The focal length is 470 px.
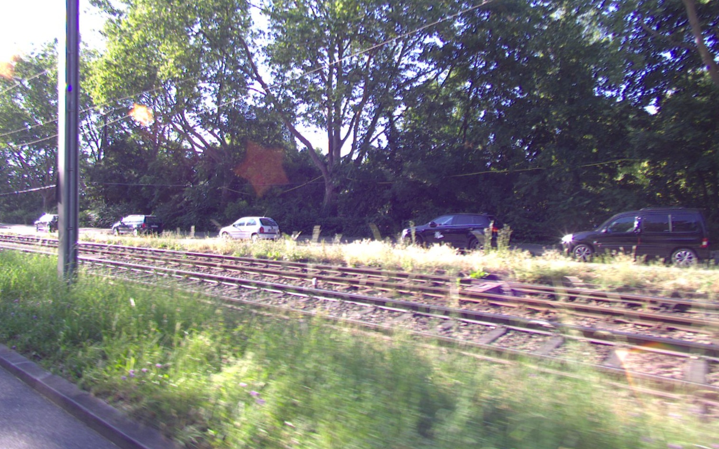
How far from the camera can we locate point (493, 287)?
9275 millimetres

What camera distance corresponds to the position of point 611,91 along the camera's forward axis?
23765 mm

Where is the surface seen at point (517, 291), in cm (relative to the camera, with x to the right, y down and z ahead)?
(291, 120, 915)

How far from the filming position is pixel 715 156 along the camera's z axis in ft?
65.5

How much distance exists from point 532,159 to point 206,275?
747 inches

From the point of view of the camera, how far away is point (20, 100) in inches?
1897

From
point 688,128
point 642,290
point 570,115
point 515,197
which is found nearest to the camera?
point 642,290

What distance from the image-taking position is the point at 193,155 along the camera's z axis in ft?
131

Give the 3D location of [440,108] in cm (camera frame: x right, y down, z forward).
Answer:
(422, -593, 2511)

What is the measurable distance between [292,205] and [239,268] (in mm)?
19459

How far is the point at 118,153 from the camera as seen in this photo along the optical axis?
4160cm

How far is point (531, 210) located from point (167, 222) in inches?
1097

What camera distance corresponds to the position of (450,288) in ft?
33.7

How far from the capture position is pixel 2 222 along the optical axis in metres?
58.8

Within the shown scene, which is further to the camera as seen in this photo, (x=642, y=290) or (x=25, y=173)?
(x=25, y=173)

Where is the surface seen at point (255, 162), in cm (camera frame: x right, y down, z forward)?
(-832, -482, 3703)

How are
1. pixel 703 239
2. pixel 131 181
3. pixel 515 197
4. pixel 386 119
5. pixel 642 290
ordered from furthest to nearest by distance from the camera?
pixel 131 181, pixel 386 119, pixel 515 197, pixel 703 239, pixel 642 290

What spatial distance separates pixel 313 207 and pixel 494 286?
31.8m

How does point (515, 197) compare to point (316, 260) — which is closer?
point (316, 260)

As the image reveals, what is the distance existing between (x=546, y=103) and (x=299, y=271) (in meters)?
20.0

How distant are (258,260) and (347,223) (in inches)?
561

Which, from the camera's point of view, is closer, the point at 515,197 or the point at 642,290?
the point at 642,290

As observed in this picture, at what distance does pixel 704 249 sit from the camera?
14570 mm
